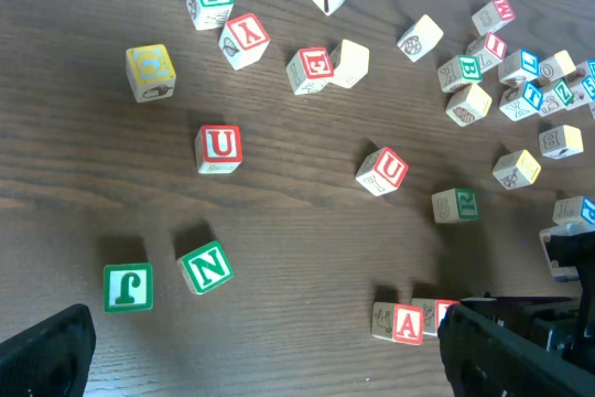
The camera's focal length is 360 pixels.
Would a person carrying the cube at x=149, y=65 over to the red-edged block at x=409, y=314 have to move it toward the right or the left side of the photo?
=> right
Would a 0.08 m gap between the fingers be too small for the cube at x=149, y=65? Yes or no?
=> no
Does the green block at x=206, y=266 measure under 0.059 m across? Yes or no?
=> yes
To put the green block at x=206, y=266 where the red-edged block at x=409, y=314 is, should it go right or left in the photo?
=> right
In the camera image, is the cube at x=149, y=65 up or down from the red-edged block at x=409, y=314?
=> up
